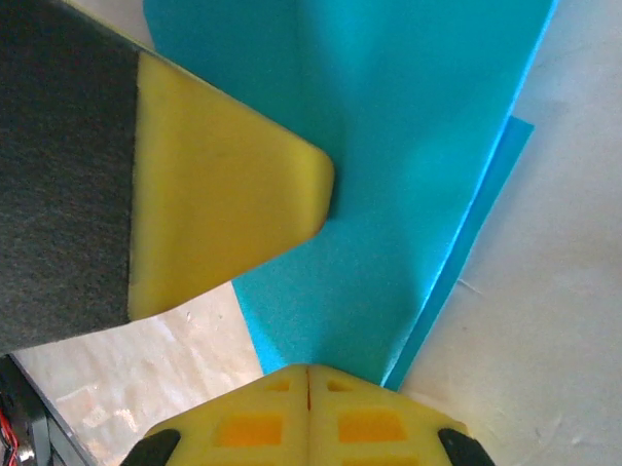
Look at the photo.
> For this photo, is the spot at pixel (111, 414) or the spot at pixel (213, 411) closer to the camera? Answer in JSON.
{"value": "spot at pixel (213, 411)"}
> How far does the camera sit from the spot at pixel (188, 332)? Report lengths in centimeters. Answer in JSON.
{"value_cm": 12.7}
> Guess how far the spot at pixel (523, 258) is from the lens. Report lengths in centimeters. Answer in JSON.
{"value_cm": 6.1}
> Of the spot at pixel (448, 206) and the spot at pixel (257, 316), is the latter farther from the camera? Answer in JSON.
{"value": true}
> Range to the spot at pixel (234, 197)? Report lengths in centimeters. Answer in JSON.
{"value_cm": 6.0}
> Tell me the distance between the spot at pixel (448, 206) and the spot at pixel (234, 197). Report lengths in centimeters. Answer in JSON.
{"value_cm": 3.4}
> Checking: how far is the spot at pixel (257, 316) from the spot at pixel (111, 414)? Report lengths in centimeters. Answer in JSON.
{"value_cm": 13.0}
